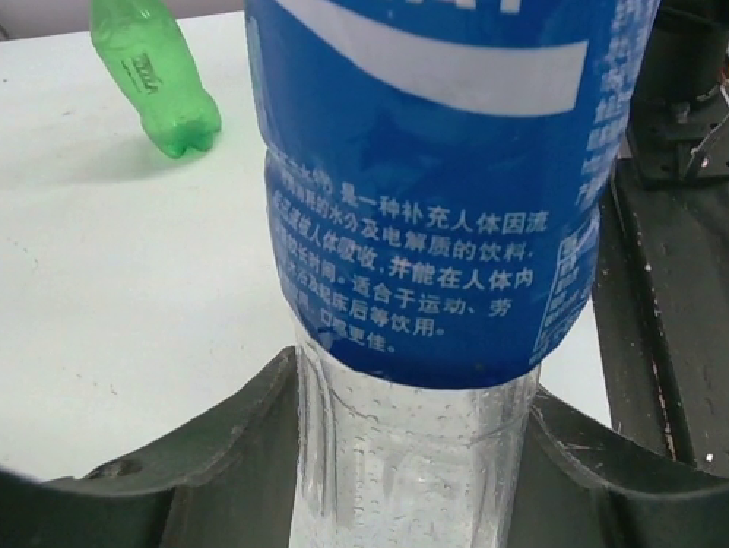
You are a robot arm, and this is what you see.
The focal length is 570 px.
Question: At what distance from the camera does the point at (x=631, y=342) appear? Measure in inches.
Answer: approximately 11.7 inches

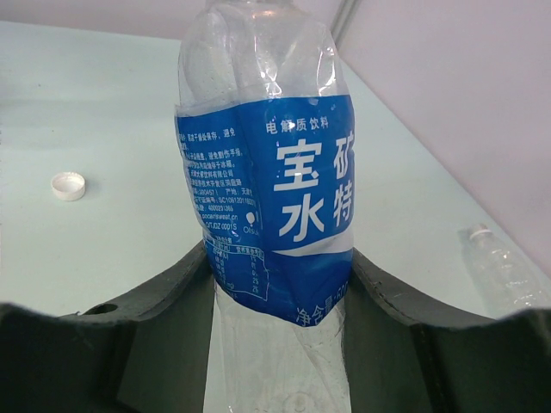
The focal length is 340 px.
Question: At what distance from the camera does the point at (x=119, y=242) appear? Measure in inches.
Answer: approximately 13.5 inches

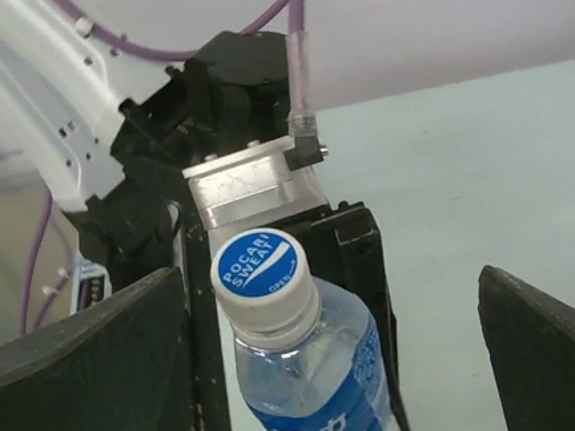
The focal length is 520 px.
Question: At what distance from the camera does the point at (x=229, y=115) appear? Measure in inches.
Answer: approximately 11.3 inches

